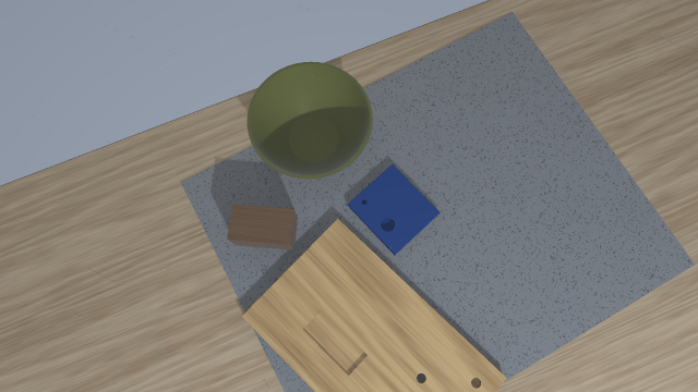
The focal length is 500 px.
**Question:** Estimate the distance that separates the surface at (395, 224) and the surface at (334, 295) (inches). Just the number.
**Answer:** 3.6

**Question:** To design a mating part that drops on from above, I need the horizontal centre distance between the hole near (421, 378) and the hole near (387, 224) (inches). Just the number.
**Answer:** 5.7

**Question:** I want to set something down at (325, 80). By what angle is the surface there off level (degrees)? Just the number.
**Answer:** 63

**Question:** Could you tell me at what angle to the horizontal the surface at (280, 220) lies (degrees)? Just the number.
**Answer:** 0

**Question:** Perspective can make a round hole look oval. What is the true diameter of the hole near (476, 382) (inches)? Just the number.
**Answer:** 0.4

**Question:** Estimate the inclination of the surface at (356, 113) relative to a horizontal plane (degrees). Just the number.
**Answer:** 60

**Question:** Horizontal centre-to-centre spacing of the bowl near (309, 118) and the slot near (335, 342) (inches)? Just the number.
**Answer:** 8.1

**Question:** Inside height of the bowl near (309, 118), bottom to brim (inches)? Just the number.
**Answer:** 2.1

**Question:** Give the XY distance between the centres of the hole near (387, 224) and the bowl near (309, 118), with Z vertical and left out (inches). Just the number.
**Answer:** 4.7

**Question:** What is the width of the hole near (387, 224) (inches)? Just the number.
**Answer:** 0.6

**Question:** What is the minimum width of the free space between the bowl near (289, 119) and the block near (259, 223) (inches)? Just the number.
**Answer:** 1.2

